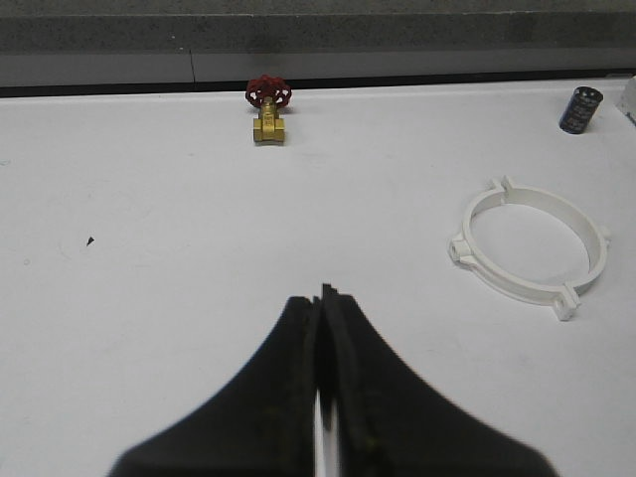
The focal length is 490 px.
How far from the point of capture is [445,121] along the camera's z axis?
573 millimetres

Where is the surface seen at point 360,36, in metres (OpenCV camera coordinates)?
(0.048, -0.207, 0.563)

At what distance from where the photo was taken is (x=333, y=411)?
92 millimetres

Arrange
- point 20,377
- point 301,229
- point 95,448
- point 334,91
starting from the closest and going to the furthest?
point 95,448 < point 20,377 < point 301,229 < point 334,91

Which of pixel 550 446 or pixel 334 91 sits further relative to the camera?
pixel 334 91

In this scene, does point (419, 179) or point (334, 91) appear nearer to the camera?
point (419, 179)

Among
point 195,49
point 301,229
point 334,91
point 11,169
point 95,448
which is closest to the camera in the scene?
point 95,448

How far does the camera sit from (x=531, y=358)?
0.373 meters

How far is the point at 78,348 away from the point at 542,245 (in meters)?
0.400

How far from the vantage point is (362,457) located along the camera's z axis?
0.062 meters

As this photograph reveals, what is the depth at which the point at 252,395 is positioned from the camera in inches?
2.98

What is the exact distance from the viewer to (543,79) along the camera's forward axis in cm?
64.8

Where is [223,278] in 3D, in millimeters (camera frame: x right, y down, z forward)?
(-81, 53, 411)

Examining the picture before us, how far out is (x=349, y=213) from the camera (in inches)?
18.48

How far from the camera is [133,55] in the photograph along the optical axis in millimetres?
550

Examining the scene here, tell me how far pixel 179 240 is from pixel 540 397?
0.315 meters

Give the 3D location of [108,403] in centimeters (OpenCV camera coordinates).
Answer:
(-14.4, 12.9, 33.8)

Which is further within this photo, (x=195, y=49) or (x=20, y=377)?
(x=195, y=49)

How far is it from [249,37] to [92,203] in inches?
9.78

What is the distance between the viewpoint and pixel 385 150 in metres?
0.535

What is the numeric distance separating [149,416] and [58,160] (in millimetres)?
297

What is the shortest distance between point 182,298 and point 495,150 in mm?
366

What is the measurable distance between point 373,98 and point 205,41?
0.207 m
